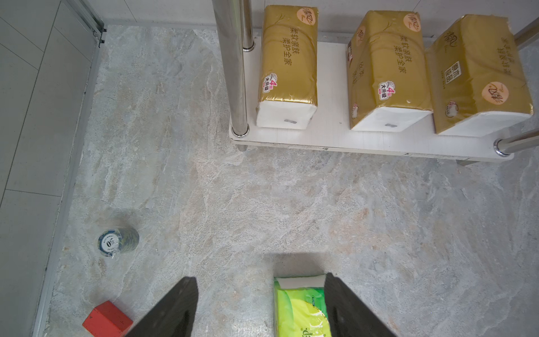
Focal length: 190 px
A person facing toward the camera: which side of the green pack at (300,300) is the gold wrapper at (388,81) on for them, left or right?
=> Left
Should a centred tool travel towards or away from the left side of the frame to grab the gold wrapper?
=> Away from
